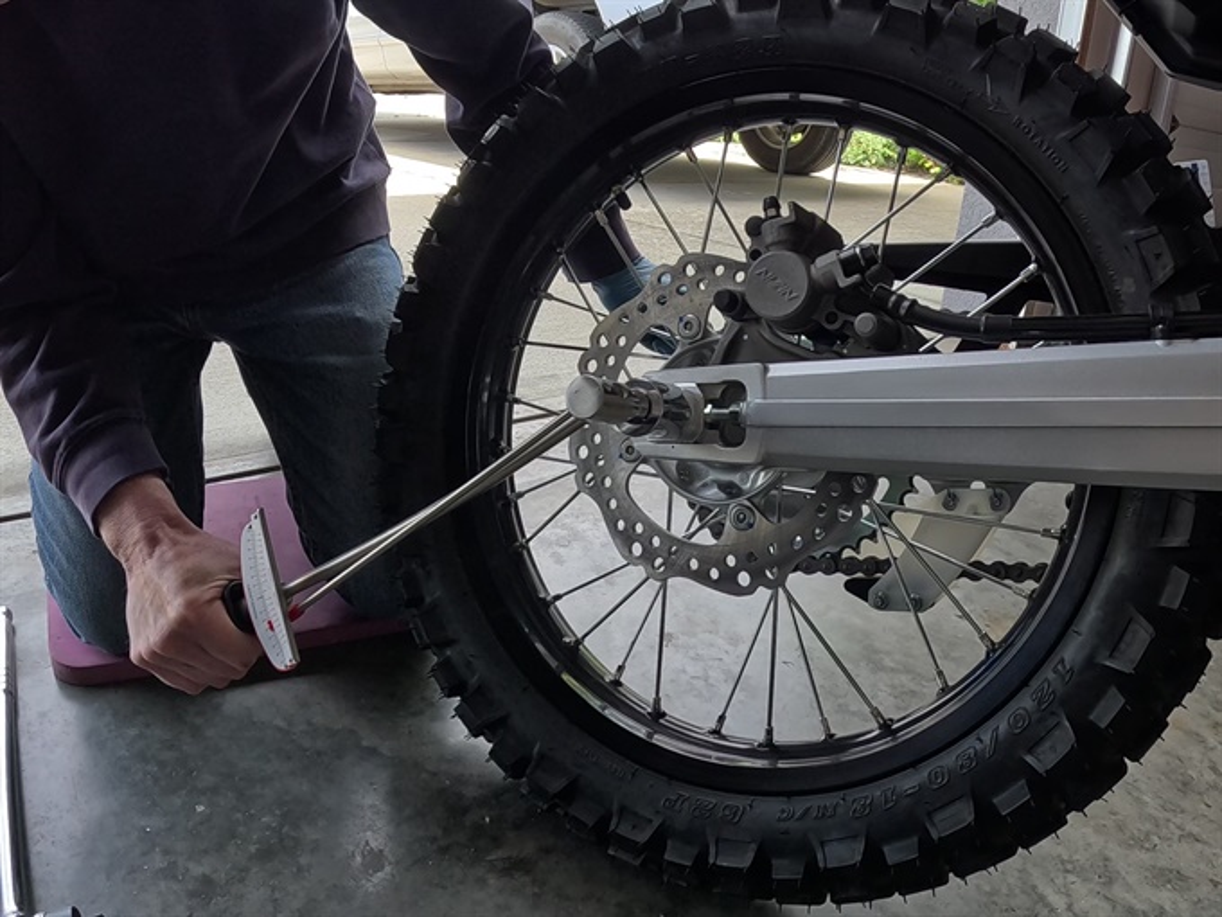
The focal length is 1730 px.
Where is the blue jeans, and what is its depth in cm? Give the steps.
Location: (293, 401)
Edge pixels: (63, 610), (401, 275)
Apparent size = √((401 - 63)² + (610 - 275)²) = 476 px
Actual size ≈ 39.0 cm
Depth = focal length × actual size / apparent size = 1730 × 39.0 / 476 = 141.7 cm
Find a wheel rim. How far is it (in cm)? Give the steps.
Location: (793, 608)
Edge pixels: (755, 765), (782, 101)
Apparent size = √((782 - 755)² + (765 - 101)²) = 665 px
Actual size ≈ 51.8 cm
Depth = focal length × actual size / apparent size = 1730 × 51.8 / 665 = 134.8 cm
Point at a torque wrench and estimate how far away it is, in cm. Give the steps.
Location: (277, 596)
Edge pixels: (234, 621), (583, 423)
Apparent size = √((583 - 234)² + (621 - 423)²) = 401 px
Actual size ≈ 25.3 cm
Depth = focal length × actual size / apparent size = 1730 × 25.3 / 401 = 109.1 cm
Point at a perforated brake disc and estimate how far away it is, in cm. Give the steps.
Location: (703, 497)
Edge pixels: (624, 306), (764, 583)
Apparent size = √((764 - 624)² + (583 - 306)²) = 310 px
Actual size ≈ 20.9 cm
Depth = focal length × actual size / apparent size = 1730 × 20.9 / 310 = 116.6 cm
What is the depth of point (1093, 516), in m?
1.073
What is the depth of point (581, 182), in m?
1.173
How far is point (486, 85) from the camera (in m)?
1.344
